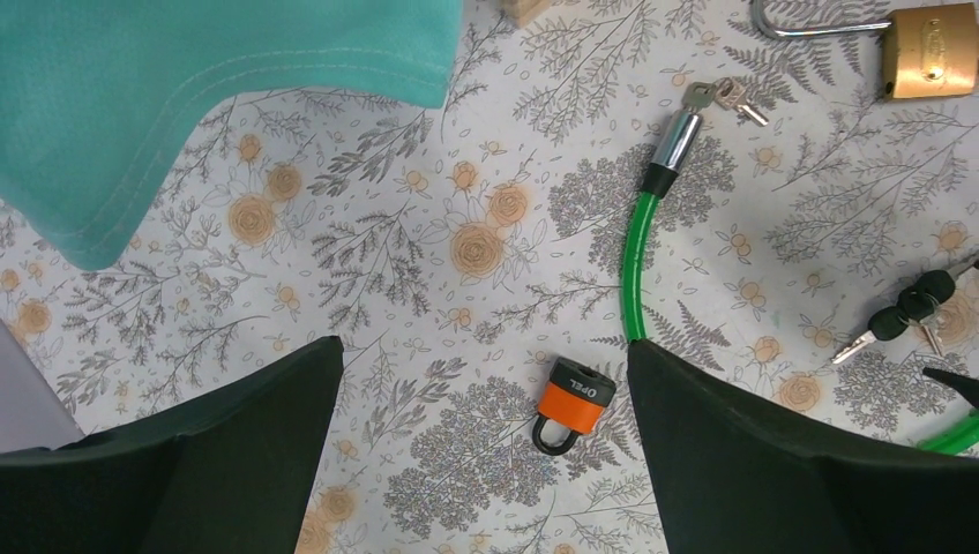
Swinging the camera right or left: which one points it more at the small key at pixel (732, 92)?
A) right B) left
A
Which way, rightward or leftward in the camera's view, must the small key at pixel (732, 92) be slid to knock into the brass padlock at pixel (929, 34)?
A) rightward B) leftward
A
